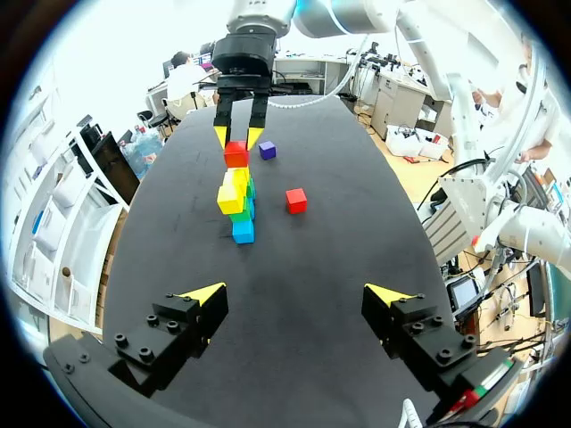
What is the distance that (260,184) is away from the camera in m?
0.387

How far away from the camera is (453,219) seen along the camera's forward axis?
467 mm

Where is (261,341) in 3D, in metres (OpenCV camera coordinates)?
(-0.045, 0.174, 0.221)

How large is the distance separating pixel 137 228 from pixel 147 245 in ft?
0.221

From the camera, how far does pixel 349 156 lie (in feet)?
1.457

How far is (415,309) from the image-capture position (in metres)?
0.060

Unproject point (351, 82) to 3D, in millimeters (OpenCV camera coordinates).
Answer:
(827, -1972, 2106)

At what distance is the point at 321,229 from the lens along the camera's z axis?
12.82 inches

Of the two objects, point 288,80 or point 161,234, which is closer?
point 161,234

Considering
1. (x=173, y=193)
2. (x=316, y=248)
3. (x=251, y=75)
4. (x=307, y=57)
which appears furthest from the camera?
(x=307, y=57)

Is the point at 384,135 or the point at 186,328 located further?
the point at 384,135

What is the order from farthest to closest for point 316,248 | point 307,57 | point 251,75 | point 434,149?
point 307,57 → point 434,149 → point 316,248 → point 251,75

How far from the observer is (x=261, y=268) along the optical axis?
0.936 feet

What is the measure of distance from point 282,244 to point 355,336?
188 millimetres

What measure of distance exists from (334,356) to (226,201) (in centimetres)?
26.7

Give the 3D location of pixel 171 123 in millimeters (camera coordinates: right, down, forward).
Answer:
(-1509, -1176, 1742)

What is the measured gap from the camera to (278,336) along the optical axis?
0.743 ft

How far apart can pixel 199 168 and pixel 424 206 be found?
3.595 ft

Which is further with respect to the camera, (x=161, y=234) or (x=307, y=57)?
(x=307, y=57)

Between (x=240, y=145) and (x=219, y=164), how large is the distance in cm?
20.8

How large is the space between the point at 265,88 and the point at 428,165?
2.219 meters

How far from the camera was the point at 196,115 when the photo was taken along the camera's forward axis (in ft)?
2.081

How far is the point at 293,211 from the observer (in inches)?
13.24
